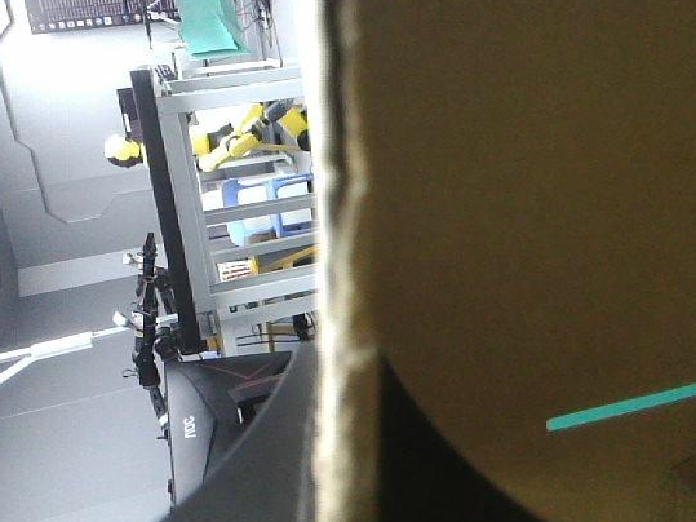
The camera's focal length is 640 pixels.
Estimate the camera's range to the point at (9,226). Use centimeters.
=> 434 centimeters
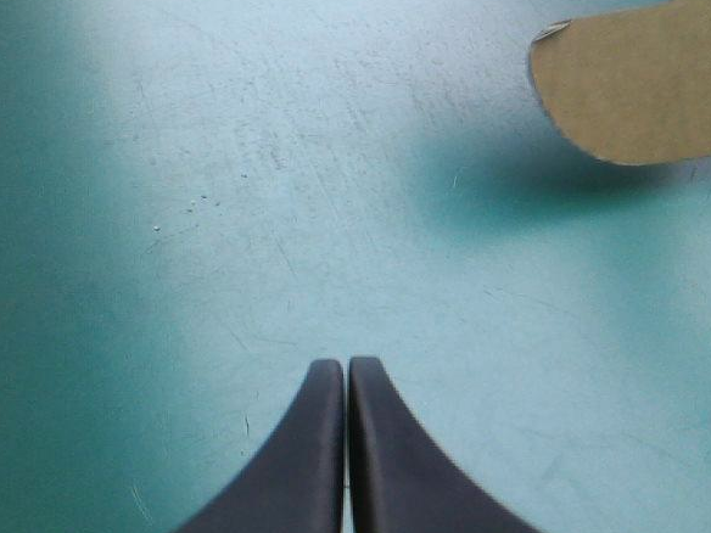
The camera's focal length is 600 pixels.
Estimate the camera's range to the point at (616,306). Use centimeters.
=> 35 centimeters
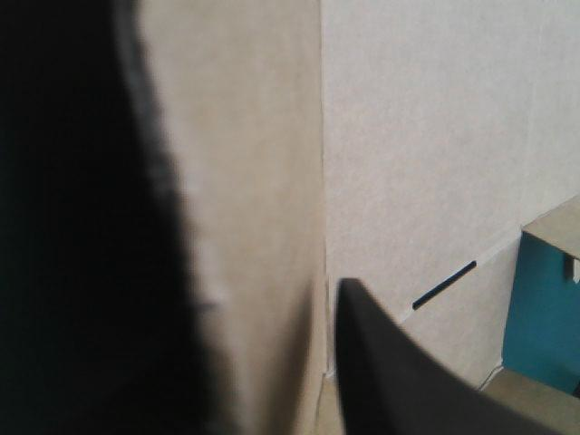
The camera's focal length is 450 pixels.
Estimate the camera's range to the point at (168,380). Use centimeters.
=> 7 centimeters
